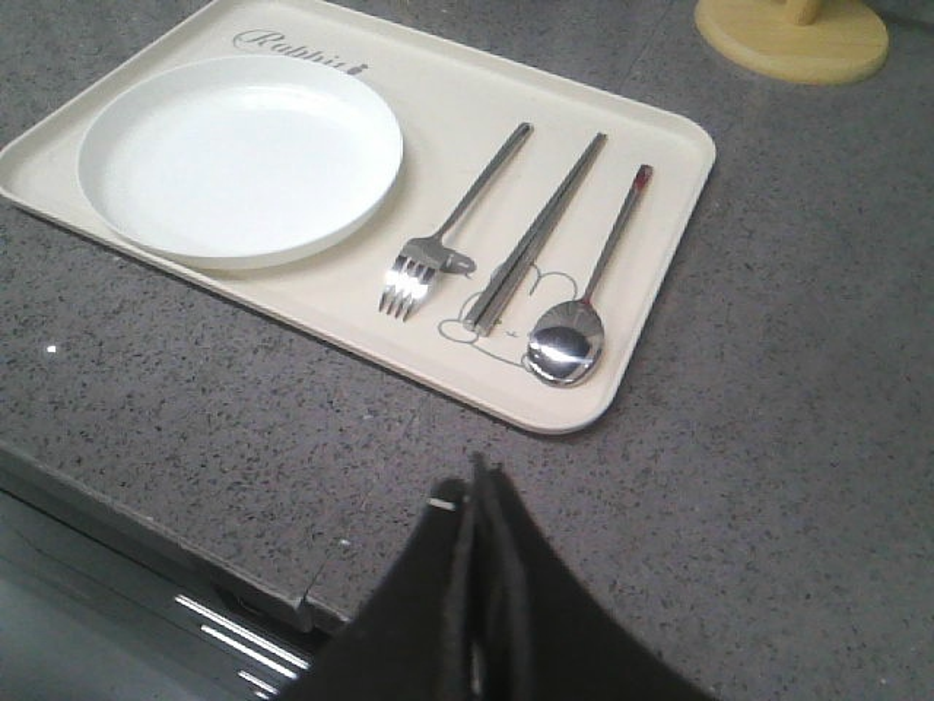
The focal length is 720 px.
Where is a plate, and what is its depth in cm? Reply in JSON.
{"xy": [235, 161], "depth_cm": 43.9}
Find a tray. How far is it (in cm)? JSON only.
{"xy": [456, 95], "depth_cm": 49.7}
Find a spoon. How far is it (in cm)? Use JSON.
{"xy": [565, 339], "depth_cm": 36.3}
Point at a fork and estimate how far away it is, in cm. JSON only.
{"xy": [423, 256], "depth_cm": 38.9}
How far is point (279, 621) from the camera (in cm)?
31.4
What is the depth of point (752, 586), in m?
0.303
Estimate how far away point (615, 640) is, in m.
0.070
